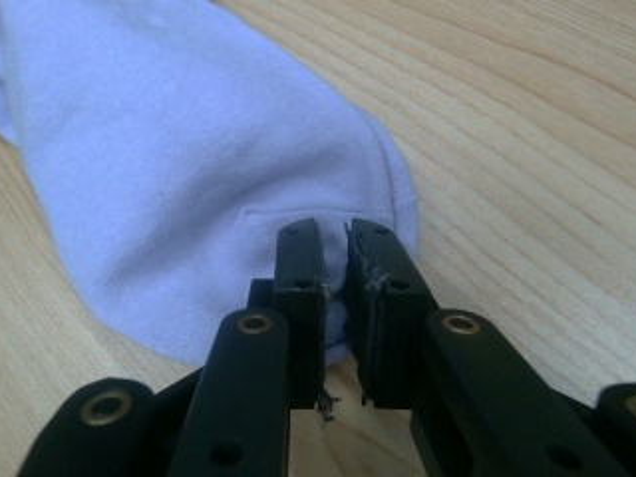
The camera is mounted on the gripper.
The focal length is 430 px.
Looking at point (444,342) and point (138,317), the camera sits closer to point (444,342).
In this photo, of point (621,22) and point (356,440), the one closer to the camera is point (356,440).
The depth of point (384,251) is 8.5cm.
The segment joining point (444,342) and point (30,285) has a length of 11.6cm.
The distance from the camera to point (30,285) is 12.0cm.
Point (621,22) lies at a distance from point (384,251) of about 12.3cm.
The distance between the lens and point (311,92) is 10.3cm.
